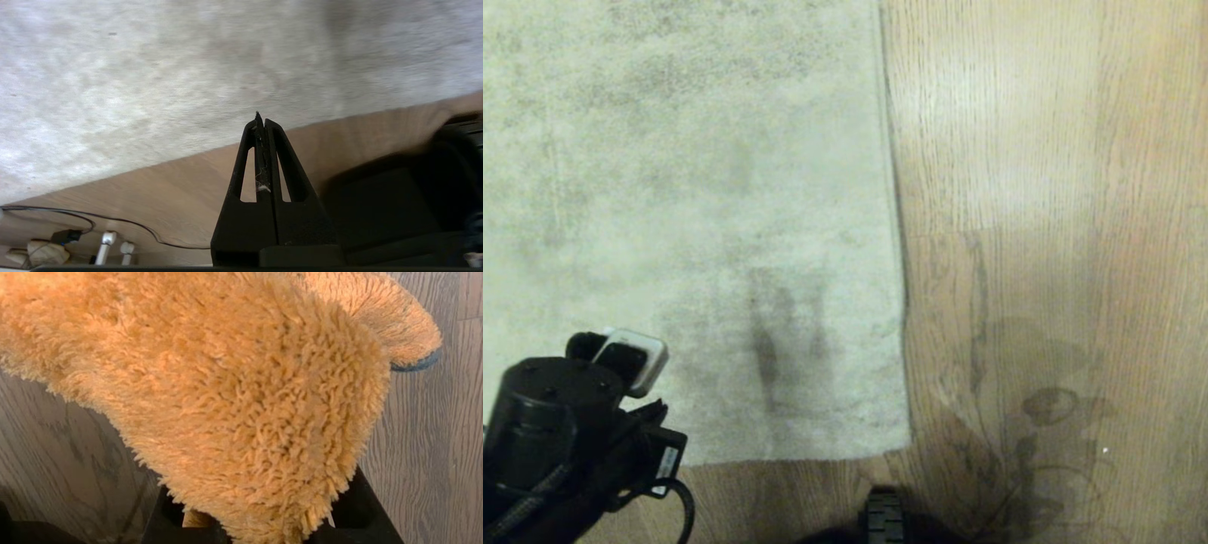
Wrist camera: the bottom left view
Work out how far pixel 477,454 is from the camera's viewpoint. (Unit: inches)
20.8 inches

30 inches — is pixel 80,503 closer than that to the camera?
Yes

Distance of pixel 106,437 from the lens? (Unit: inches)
19.3 inches

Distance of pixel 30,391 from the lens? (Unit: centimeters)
46.1 centimeters

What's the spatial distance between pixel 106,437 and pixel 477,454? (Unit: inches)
17.7 inches

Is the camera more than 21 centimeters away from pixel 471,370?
Yes

